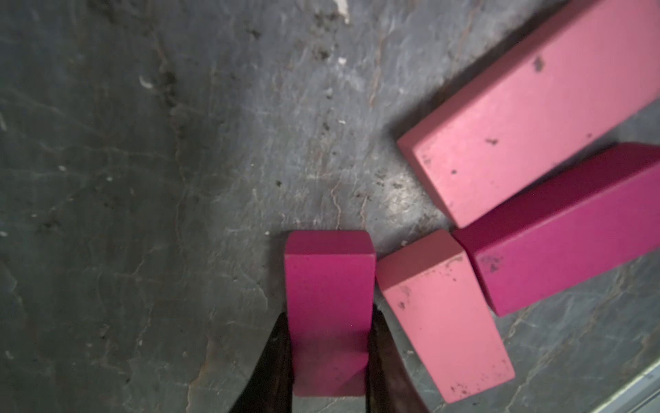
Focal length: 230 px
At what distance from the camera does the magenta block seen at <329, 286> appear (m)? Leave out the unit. 0.073
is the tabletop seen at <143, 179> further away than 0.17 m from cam no
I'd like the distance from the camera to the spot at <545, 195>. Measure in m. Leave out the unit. 0.071
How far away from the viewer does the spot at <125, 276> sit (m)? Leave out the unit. 0.088
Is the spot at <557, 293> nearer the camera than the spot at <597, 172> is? no
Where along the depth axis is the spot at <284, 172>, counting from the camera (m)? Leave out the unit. 0.076
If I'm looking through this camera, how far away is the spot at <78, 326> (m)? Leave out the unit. 0.095
